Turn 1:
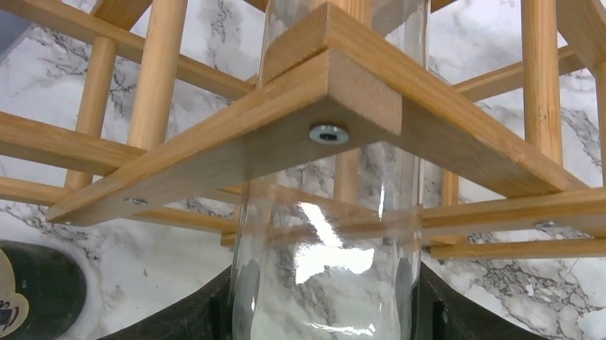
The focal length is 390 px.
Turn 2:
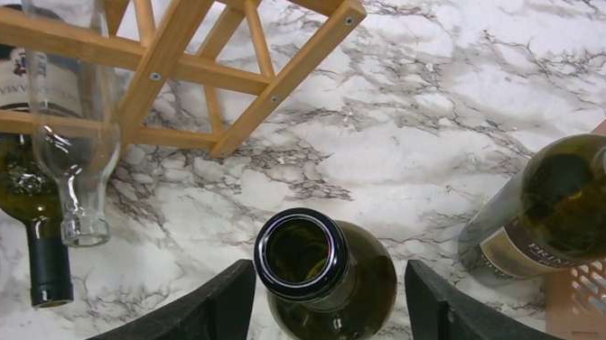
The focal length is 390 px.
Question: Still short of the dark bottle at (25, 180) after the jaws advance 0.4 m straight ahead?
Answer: No

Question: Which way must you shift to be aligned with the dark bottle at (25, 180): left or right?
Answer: left

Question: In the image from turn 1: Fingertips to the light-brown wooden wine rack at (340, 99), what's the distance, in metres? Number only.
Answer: 0.093

